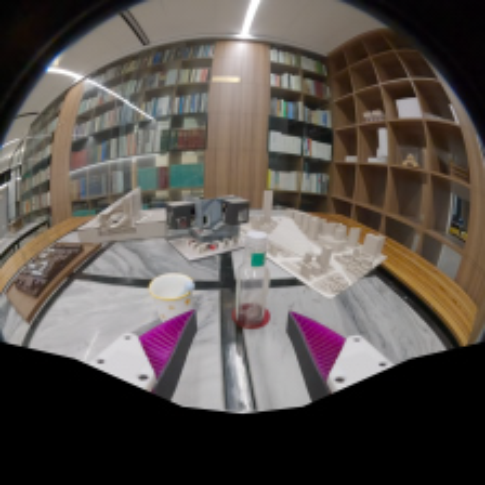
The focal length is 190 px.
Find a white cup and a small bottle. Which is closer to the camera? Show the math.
White cup: at (174, 284), depth ≈ 41.2 cm
Small bottle: at (254, 276), depth ≈ 34.2 cm
Depths: 34.2 < 41.2
Closer to the camera: small bottle
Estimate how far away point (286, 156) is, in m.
2.521
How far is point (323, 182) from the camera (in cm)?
239.9
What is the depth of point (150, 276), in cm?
56.3
